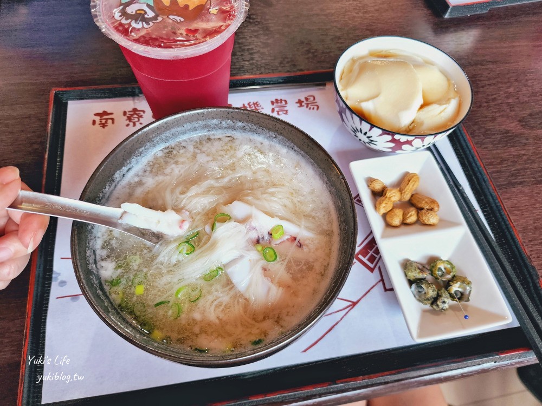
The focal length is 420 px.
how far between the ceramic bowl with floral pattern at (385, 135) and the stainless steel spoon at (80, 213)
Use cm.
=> ~23 centimeters
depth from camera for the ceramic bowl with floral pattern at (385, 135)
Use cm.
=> ~33 centimeters
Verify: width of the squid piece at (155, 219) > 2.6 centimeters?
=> no
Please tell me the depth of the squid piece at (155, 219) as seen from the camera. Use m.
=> ~0.29 meters
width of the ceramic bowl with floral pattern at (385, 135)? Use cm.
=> ~11 centimeters
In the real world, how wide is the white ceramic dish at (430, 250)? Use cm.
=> ~7 centimeters
